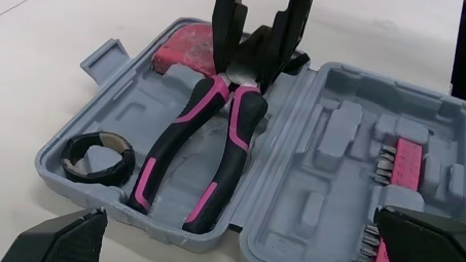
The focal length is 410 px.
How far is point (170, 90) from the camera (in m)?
0.297
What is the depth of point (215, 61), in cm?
26.1
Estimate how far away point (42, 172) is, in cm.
22.4
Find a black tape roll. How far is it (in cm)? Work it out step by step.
Position in the image: (114, 176)
Edge pixels: (62, 158), (135, 158)
Span in pixels = 135 - 62 = 73 px
Physical span ≈ 4.2 cm
Distance from the camera = focal length · physical span / span in pixels = 410 · 4.2 / 73 = 23.6 cm
